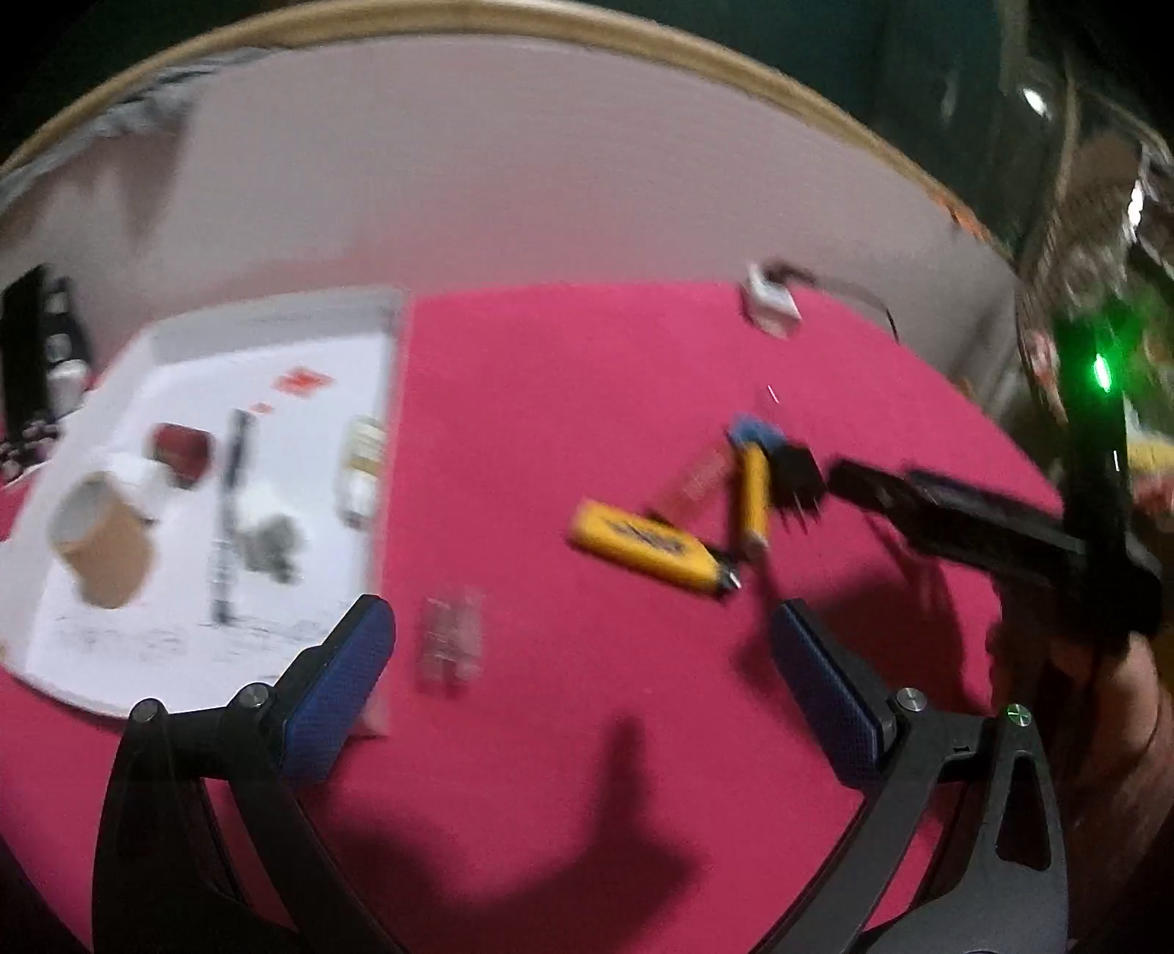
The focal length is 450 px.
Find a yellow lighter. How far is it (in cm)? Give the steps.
Location: (662, 551)
Opposite edges: (574, 518), (738, 580)
Size in the image = √((738 - 574)² + (580 - 518)²) = 175 px
True size ≈ 8.4 cm
Depth = focal length × true size / size in the image = 450 × 8.4 / 175 = 21.6 cm
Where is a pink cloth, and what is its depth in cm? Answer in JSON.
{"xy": [629, 783], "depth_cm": 14.0}
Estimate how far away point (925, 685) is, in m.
0.172
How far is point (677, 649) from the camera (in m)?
0.183
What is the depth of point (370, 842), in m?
0.107
